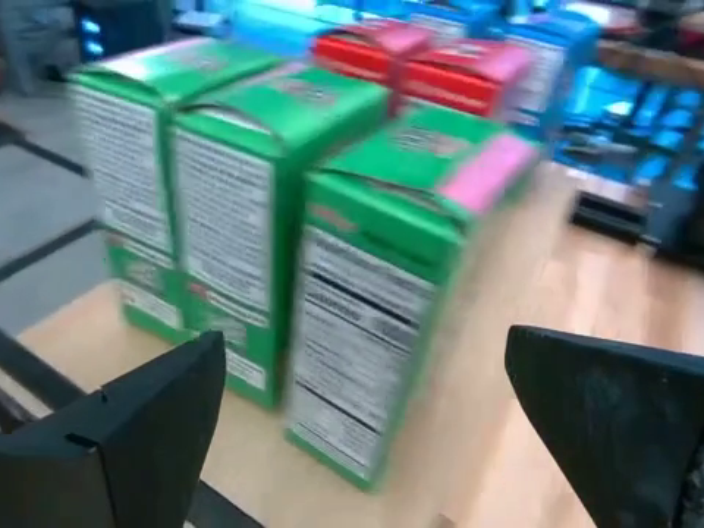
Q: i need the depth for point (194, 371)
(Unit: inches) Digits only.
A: 3.4
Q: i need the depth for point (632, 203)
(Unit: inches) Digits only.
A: 29.0
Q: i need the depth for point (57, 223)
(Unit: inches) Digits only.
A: 73.1
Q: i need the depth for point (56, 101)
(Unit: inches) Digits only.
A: 111.2
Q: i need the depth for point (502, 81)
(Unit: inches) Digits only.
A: 8.3
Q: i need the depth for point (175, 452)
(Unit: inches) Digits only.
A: 3.1
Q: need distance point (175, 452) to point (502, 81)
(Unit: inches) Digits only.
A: 7.7
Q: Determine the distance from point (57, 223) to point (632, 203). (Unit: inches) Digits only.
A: 77.7
